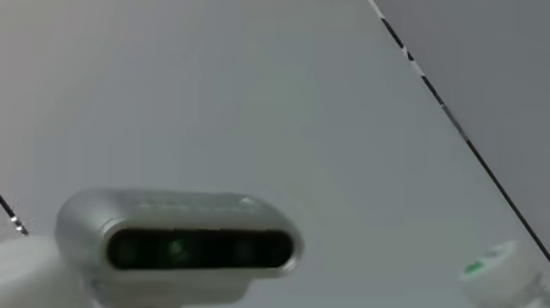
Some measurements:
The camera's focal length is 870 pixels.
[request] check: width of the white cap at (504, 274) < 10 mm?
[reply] Nope
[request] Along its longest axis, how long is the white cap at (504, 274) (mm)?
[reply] 34 mm
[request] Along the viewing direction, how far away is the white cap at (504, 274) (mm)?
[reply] 380 mm
